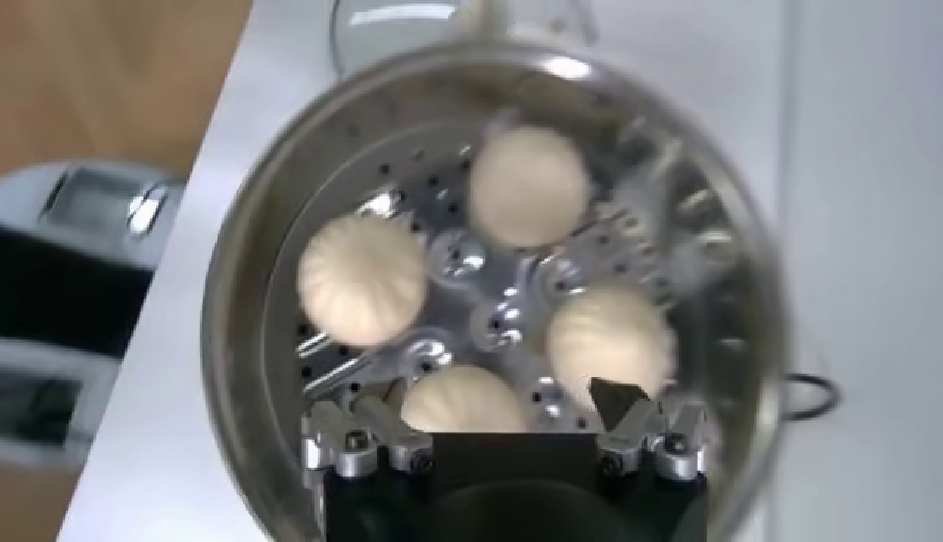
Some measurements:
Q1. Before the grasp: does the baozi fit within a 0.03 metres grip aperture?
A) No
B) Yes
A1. A)

